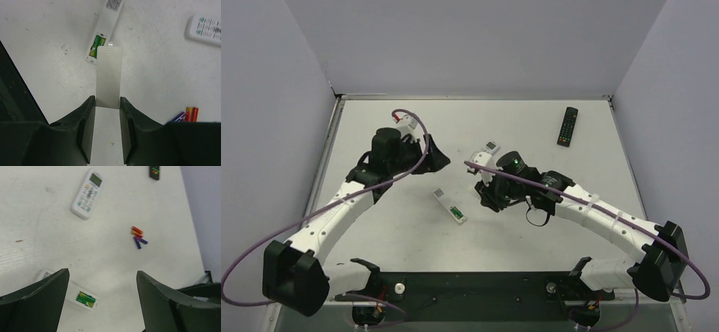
How far do I shift left or right to line up with the remote control seen at [73, 293] (m)? Round it.

left 0.07 m

L/R offset to the display seen at [96, 180] from the tips (m)? Round it.

left 0.03 m

Robot, how far forward along the tool axis is the remote control seen at [73, 293] from your fingertips (m)? Round it.

approx. 0.05 m

Looking down the gripper's axis, how far ahead of the tips is the display seen at [96, 180] (m)? Round it.

approx. 0.30 m

